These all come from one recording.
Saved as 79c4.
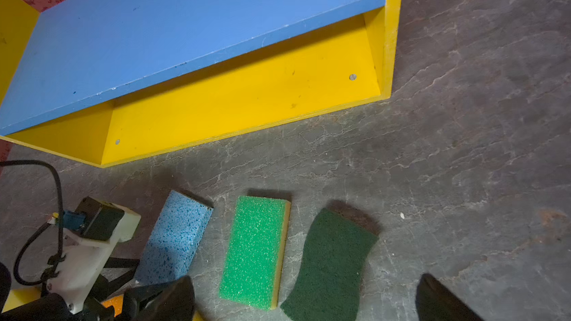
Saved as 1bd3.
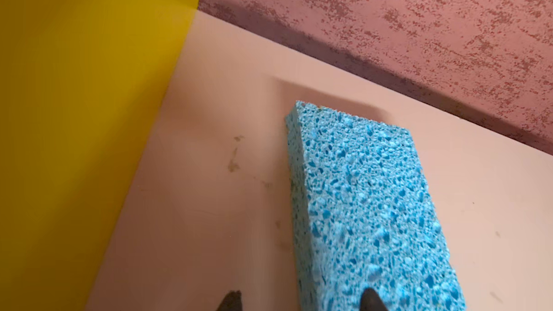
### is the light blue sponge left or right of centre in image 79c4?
left

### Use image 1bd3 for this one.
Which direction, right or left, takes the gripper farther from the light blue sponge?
left

